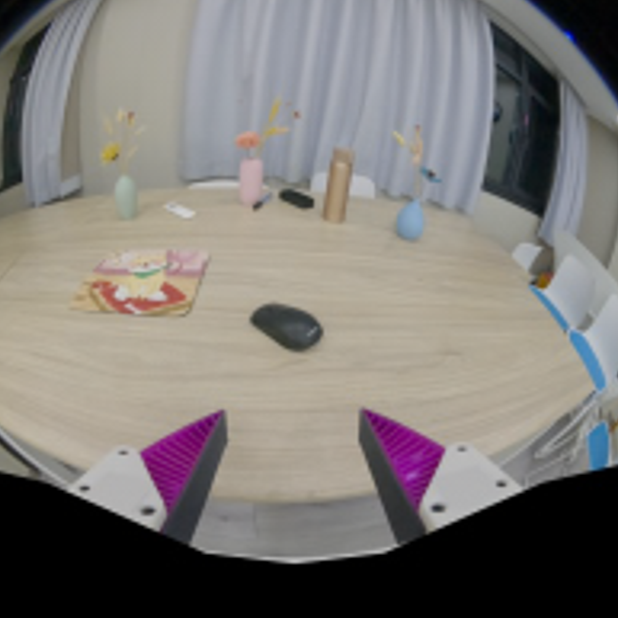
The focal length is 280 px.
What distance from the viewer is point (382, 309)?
49.4 centimetres

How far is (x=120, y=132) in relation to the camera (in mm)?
986

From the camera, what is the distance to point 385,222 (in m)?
0.863

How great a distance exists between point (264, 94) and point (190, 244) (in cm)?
88.6

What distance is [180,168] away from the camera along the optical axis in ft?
3.948

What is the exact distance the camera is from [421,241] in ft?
2.589

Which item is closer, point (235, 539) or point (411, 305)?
point (411, 305)

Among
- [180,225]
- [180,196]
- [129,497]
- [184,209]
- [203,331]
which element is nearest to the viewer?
[129,497]

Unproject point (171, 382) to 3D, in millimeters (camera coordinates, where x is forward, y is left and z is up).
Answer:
(311, 171, -92)

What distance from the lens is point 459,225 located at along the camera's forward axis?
3.437ft

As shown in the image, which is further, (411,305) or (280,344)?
(411,305)

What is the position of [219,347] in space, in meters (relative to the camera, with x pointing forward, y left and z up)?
(0.371, 0.123, -0.053)

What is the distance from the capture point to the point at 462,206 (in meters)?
1.524

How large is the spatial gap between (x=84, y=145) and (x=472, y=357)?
189.3 cm

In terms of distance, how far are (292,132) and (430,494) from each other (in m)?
1.368

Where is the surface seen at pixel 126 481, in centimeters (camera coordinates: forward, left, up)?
(6.8, 6.3, -6.2)

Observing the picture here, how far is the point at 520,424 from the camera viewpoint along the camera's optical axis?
0.318 m

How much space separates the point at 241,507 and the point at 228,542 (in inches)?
6.33

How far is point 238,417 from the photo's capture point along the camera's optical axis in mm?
295

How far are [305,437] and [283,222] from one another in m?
0.585

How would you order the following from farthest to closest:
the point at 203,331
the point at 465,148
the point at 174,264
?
the point at 465,148, the point at 174,264, the point at 203,331

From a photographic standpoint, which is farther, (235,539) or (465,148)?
(465,148)

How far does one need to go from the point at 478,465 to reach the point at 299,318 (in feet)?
1.071
